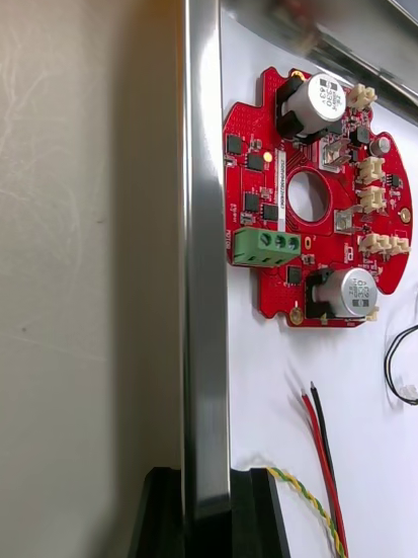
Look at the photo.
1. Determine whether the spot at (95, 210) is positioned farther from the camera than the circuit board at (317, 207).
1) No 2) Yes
1
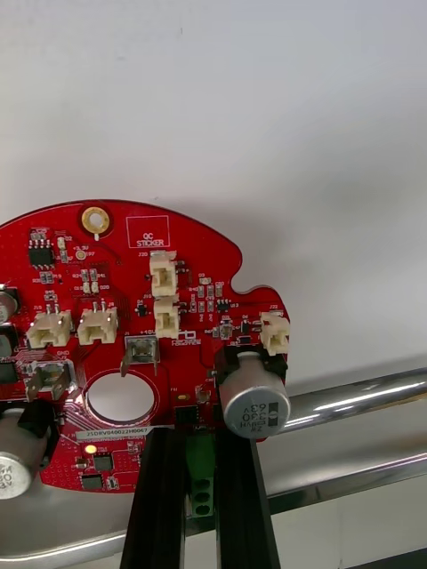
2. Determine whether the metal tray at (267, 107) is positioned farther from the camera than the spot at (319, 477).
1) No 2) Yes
1
